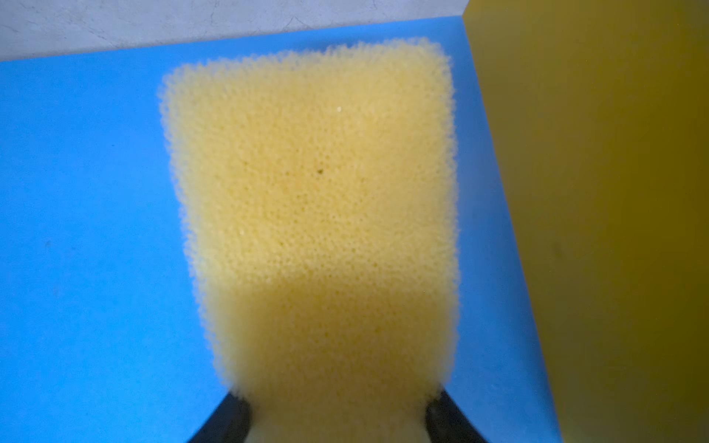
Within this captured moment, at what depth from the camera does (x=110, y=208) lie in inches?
4.65

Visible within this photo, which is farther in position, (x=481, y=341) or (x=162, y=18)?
(x=162, y=18)

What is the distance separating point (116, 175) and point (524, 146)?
7.30 inches

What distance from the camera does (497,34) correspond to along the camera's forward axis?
0.109m

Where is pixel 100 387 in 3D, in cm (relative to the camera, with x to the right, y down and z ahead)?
(-9.8, 6.4, 10.2)

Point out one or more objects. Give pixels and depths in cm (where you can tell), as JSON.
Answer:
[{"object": "pale sponge", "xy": [310, 192]}, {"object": "side panel", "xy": [595, 192], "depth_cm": 7.5}]

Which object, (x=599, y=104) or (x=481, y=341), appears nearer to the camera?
(x=599, y=104)

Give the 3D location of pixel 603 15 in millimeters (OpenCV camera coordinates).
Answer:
(72, -53, 68)

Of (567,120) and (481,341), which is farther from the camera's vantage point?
(481,341)

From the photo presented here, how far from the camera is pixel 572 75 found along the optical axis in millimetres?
78

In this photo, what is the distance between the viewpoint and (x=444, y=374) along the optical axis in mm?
100

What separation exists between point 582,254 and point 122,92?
0.214 m

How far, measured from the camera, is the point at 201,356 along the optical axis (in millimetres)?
104

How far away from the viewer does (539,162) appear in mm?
94

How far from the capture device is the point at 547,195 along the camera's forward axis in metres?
0.092

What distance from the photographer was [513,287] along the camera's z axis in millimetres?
106

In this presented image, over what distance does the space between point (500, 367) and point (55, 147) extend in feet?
0.751

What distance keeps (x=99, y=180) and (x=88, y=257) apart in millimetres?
35
